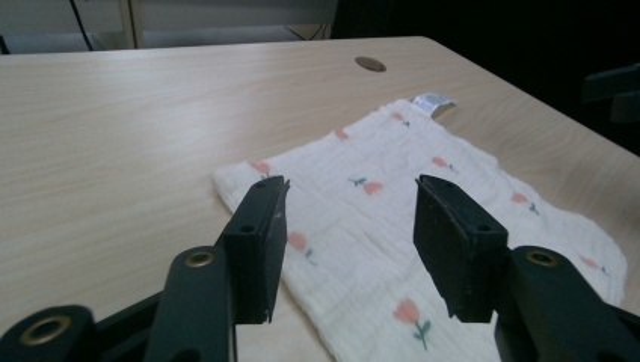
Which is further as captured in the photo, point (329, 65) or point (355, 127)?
point (329, 65)

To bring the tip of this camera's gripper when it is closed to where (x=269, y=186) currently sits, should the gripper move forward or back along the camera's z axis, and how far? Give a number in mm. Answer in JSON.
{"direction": "back", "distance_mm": 23}

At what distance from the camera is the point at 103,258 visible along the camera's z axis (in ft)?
0.602

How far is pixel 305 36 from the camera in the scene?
2.145 m

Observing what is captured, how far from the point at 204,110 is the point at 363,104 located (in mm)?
181

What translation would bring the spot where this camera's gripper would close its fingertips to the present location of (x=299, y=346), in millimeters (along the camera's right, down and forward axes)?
(-21, 82, 62)

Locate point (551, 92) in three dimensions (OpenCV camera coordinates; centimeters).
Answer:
(71.5, -26.9, 99.4)

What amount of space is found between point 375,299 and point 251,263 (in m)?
0.155

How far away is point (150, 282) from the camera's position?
18.0 cm

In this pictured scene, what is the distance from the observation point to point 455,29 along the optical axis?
3.962 ft

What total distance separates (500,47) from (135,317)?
4.296 ft

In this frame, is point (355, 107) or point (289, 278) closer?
point (289, 278)

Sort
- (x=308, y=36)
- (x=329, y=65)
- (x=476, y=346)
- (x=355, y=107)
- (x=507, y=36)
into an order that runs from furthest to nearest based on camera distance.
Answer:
(x=308, y=36) > (x=507, y=36) > (x=329, y=65) > (x=355, y=107) > (x=476, y=346)

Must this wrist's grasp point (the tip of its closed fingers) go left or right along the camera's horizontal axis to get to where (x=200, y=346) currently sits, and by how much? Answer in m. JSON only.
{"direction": "left", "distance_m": 0.028}

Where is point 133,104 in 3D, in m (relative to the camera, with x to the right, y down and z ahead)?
(-0.165, -0.067, 0.289)

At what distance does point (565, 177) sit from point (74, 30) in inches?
57.34

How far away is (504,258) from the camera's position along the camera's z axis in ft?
0.230

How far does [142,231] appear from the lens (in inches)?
7.93

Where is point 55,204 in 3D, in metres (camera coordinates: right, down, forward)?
(-0.163, 0.015, 0.201)

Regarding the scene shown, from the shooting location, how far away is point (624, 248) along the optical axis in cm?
30.6

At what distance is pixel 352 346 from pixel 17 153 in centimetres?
25.4

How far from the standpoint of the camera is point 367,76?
45.1 centimetres

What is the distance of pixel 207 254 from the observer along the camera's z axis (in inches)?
2.66

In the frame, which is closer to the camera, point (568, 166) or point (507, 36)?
point (568, 166)

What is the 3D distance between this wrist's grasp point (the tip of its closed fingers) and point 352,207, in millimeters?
149

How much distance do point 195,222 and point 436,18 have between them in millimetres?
1340

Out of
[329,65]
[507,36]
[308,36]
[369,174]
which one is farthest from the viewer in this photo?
[308,36]
